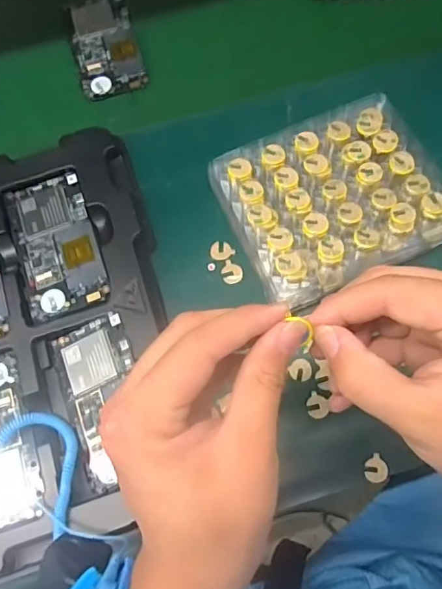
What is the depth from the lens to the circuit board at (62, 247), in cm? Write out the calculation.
Edge pixels: (37, 180), (73, 313)
True span across the line of sight ≈ 11.5 cm
Apparent span = √((73 − 37)² + (313 − 180)²) = 138 px
Focal length ≈ 510 px
Depth = focal length × true span ÷ apparent span = 510 × 11.5 ÷ 138 = 42.5 cm
